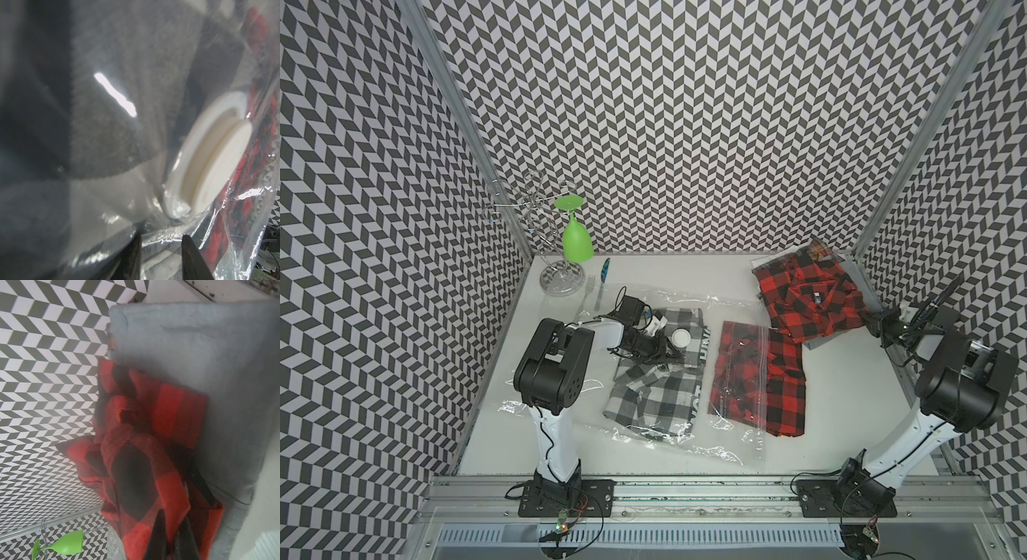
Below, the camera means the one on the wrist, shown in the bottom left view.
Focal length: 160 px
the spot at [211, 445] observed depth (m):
0.11
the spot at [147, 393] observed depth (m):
0.13
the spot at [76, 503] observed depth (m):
0.87
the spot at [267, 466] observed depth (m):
0.10
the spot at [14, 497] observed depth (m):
0.64
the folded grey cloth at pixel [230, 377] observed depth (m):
0.09
